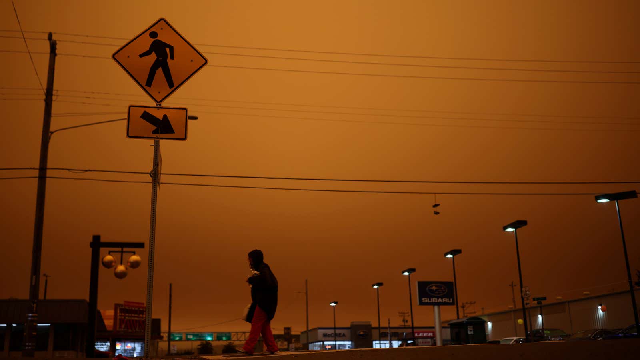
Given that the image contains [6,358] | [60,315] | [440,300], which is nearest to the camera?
[6,358]

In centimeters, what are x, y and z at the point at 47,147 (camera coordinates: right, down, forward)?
(-846, -101, 1861)

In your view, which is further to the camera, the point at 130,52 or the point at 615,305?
the point at 615,305

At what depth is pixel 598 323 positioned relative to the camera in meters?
45.5

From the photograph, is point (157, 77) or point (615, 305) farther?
point (615, 305)

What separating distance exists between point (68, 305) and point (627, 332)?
93.8 feet

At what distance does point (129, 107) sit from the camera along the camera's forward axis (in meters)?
5.97

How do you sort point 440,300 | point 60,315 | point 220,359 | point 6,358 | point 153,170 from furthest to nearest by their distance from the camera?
point 60,315 > point 440,300 > point 6,358 > point 220,359 > point 153,170

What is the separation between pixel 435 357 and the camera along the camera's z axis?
24.3 ft

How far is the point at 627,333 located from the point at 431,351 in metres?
25.1

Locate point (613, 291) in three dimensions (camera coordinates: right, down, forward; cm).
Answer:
(2284, 863, 4659)

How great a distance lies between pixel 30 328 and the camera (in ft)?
51.6

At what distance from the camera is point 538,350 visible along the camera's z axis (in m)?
7.89

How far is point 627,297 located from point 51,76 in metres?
39.3

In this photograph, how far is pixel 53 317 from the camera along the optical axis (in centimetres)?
3198

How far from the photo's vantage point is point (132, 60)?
639 centimetres

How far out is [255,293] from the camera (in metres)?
8.26

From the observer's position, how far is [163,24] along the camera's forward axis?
21.3ft

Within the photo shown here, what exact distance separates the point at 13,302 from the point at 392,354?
97.3ft

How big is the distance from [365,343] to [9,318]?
50950 millimetres

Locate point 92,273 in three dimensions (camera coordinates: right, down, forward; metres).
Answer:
(-6.30, 2.59, 16.56)

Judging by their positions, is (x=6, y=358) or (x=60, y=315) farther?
(x=60, y=315)

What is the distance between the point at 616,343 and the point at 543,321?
50.1m
